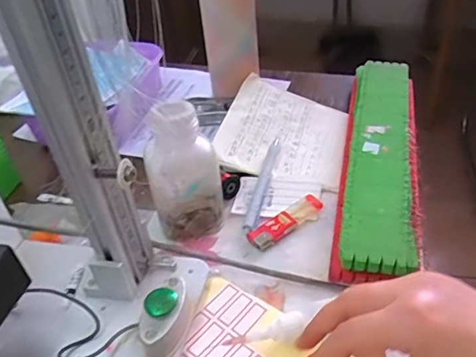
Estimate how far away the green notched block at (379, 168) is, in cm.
52.4
